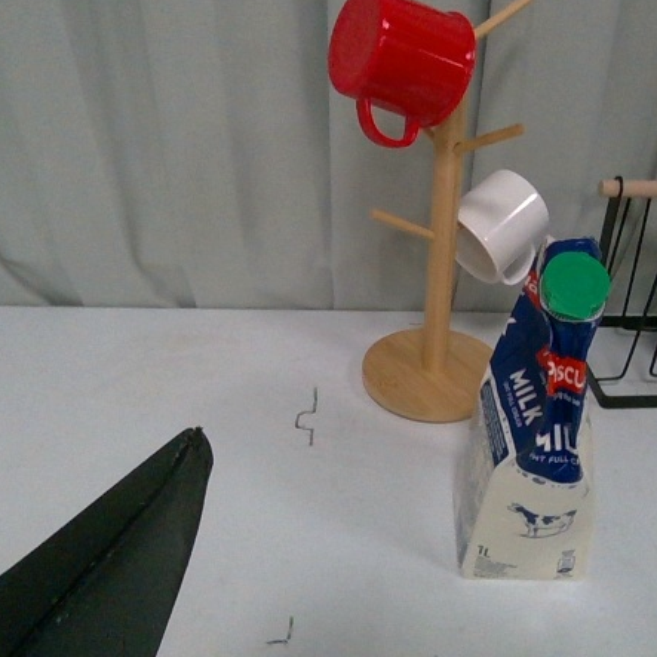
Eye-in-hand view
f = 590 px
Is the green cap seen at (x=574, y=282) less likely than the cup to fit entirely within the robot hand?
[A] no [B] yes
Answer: [A] no
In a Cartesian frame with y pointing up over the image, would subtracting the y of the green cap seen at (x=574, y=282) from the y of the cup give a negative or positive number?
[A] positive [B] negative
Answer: [A] positive
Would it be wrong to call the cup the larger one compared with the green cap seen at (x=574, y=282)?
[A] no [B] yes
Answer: [A] no
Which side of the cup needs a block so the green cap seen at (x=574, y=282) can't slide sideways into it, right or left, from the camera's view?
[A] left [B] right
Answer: [B] right
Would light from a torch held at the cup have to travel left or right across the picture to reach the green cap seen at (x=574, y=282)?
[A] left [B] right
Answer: [B] right
